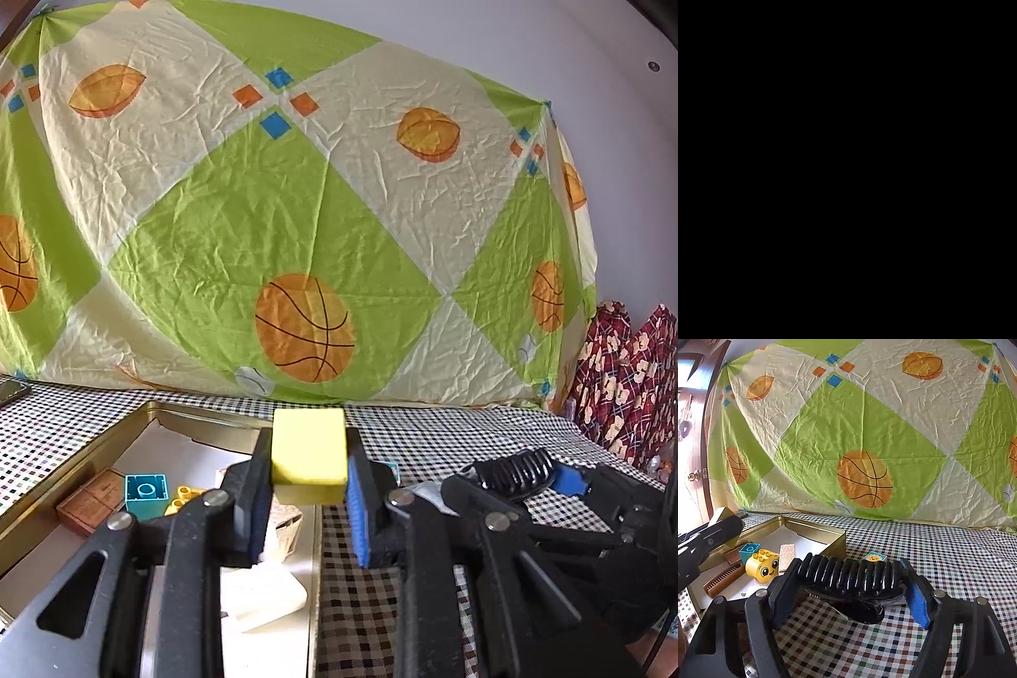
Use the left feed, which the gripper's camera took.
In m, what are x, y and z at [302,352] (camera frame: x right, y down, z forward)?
(-0.054, 0.019, 0.470)

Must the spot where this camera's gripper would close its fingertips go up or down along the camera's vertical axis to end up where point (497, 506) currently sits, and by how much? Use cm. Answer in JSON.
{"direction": "down", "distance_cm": 3.1}

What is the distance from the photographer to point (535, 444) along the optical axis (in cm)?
46.4

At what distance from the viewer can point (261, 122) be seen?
390mm

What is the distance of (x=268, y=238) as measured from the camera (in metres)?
0.426

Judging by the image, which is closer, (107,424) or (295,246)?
(107,424)

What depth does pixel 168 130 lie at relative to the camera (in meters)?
0.347

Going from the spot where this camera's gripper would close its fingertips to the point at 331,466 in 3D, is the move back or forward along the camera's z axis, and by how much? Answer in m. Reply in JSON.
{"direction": "back", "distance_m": 0.032}

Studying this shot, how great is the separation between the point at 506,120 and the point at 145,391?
911 millimetres

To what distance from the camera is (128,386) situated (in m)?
0.425

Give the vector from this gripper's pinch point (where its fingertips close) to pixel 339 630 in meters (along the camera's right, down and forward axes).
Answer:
(0.018, 0.133, 0.005)

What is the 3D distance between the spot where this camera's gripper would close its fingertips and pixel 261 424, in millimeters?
210

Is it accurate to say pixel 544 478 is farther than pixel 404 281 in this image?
No

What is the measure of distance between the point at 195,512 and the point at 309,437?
0.155 ft

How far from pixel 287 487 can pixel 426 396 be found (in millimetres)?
503

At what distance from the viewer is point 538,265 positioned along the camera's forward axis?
0.593 meters

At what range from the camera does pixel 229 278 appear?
421mm

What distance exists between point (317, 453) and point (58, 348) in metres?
0.503

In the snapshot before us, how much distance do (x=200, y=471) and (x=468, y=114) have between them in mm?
748

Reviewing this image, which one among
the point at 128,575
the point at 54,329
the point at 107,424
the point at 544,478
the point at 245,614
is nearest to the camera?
the point at 128,575

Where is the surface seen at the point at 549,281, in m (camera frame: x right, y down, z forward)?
(0.478, -0.134, 0.602)

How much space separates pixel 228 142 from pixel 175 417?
0.383 meters

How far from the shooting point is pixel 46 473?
0.616ft

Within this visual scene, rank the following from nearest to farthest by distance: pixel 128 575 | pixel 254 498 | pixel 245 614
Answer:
pixel 128 575
pixel 254 498
pixel 245 614

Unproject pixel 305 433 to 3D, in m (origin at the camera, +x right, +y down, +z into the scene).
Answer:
(-0.011, 0.032, 0.104)

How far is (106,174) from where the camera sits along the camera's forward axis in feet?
1.079

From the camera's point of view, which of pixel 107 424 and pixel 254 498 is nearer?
pixel 254 498
